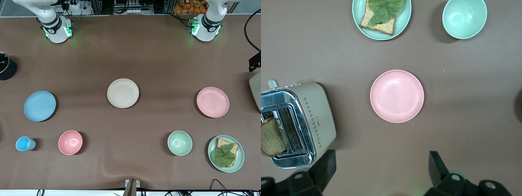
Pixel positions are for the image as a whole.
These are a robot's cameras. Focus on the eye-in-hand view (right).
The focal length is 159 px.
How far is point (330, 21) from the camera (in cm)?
56.0
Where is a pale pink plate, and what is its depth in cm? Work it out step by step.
Position in the image: (396, 95)
Opposite edges: (370, 96), (424, 96)
Size in pixels = 424 − 370 = 54 px
Physical size ≈ 20.2 cm
Distance from the camera = focal length × physical size ÷ size in pixels = 159 × 20.2 ÷ 54 = 59.5 cm
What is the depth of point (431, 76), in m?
0.582
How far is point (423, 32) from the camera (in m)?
0.552
